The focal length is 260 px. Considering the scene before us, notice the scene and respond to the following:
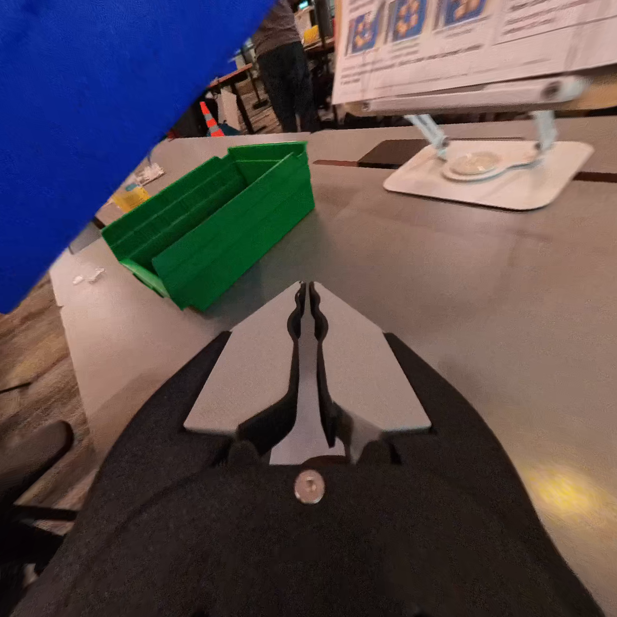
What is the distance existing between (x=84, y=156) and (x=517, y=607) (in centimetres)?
20.9

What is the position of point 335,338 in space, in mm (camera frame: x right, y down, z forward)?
(10, 11, 93)

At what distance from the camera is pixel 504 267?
26.3 cm

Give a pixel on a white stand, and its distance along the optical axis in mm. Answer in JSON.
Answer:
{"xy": [484, 173], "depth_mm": 360}

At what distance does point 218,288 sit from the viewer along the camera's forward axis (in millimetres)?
366

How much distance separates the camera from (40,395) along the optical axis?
1.55m

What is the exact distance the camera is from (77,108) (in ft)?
0.38

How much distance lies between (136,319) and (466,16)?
0.52 meters

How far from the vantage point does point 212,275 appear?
0.35 m

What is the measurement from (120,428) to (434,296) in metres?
0.36

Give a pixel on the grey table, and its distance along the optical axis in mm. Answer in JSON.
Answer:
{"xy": [434, 283], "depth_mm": 276}

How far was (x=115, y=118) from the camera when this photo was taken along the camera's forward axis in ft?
0.41

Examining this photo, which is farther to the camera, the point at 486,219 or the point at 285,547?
the point at 486,219

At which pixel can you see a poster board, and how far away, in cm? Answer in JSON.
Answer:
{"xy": [467, 43], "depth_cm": 23.9}

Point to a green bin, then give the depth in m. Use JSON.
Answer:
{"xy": [217, 227], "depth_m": 0.328}

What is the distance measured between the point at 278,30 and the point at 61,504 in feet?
9.55

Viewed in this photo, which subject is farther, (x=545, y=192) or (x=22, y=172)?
(x=545, y=192)

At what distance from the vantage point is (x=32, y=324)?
7.201 ft

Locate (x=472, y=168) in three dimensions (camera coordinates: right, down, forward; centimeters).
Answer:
(23.5, -20.0, 37.1)

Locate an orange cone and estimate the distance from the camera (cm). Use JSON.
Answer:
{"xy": [210, 120], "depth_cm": 299.3}

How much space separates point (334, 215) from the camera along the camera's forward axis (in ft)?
1.39
